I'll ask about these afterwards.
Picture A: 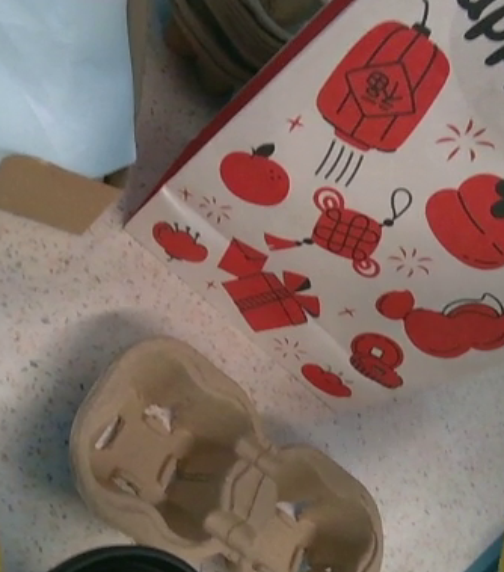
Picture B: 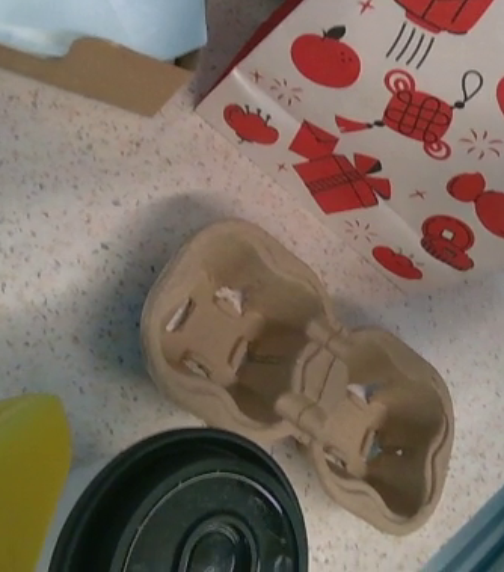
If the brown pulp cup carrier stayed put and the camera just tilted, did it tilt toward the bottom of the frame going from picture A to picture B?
yes

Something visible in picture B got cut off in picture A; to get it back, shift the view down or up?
down

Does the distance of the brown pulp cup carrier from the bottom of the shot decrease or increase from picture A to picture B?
increase

